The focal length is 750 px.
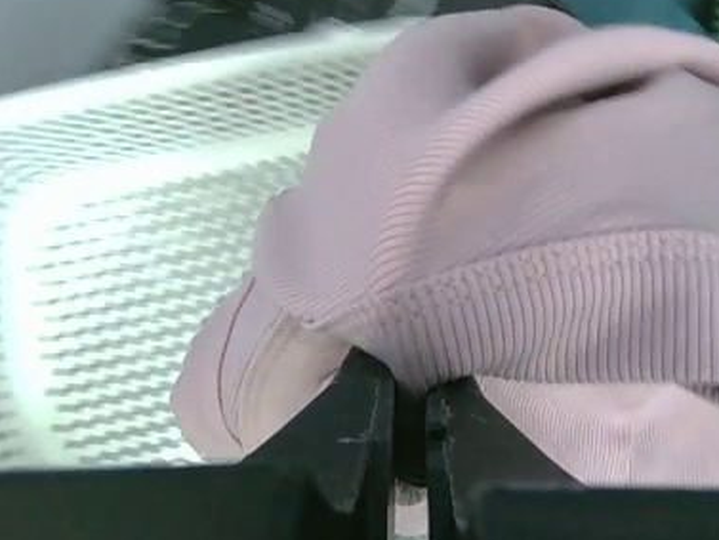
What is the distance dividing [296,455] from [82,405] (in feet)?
1.325

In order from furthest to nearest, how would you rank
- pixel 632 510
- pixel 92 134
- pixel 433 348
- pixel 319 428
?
pixel 92 134 → pixel 433 348 → pixel 319 428 → pixel 632 510

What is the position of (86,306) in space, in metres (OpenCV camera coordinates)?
(-0.162, 0.021, 0.461)

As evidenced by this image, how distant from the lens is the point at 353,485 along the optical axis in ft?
0.246

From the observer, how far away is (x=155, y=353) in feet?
1.496

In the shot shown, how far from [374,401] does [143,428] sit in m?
0.376

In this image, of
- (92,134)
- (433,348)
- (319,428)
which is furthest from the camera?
(92,134)

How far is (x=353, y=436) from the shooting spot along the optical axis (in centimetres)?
9.2

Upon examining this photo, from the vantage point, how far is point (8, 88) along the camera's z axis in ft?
1.479

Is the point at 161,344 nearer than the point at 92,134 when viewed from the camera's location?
No

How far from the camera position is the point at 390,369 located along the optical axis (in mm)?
121

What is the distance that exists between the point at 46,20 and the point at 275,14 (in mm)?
135

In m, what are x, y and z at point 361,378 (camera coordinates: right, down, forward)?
(0.001, 0.017, 0.114)

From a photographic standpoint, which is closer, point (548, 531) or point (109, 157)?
point (548, 531)

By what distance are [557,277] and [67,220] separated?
401 millimetres

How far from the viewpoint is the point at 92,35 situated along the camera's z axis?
484mm

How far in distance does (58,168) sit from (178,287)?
0.313 feet

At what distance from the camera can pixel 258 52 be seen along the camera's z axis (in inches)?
15.46

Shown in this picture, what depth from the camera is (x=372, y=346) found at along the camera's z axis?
0.123 m

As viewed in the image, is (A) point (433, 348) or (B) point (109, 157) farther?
(B) point (109, 157)

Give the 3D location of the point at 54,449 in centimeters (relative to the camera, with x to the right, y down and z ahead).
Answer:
(-17.6, 10.4, 44.9)

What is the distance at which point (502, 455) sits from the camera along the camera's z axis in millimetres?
85

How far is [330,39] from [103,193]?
17.3 cm
